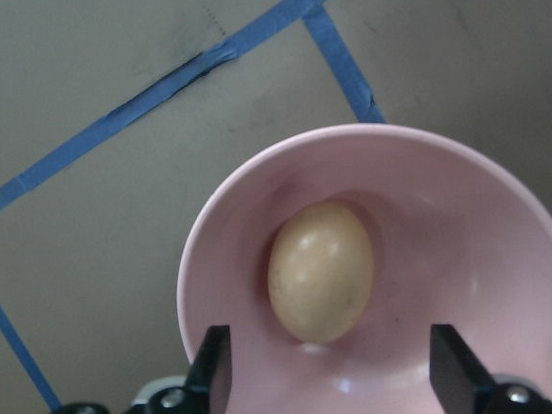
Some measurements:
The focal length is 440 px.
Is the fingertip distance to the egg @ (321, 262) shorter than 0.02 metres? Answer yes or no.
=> no
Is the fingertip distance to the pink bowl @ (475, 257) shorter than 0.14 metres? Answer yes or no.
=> yes
